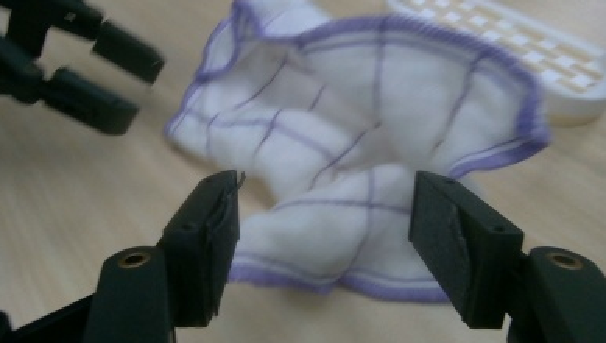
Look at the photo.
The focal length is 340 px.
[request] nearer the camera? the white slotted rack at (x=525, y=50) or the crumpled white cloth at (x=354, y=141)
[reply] crumpled white cloth
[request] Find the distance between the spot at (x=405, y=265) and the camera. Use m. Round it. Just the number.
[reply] 0.17
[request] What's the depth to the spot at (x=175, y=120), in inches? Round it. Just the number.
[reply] 9
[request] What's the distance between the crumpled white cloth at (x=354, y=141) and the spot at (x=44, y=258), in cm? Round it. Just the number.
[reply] 19
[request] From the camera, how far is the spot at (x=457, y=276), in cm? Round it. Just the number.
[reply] 8
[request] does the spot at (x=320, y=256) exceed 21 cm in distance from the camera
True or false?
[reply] False
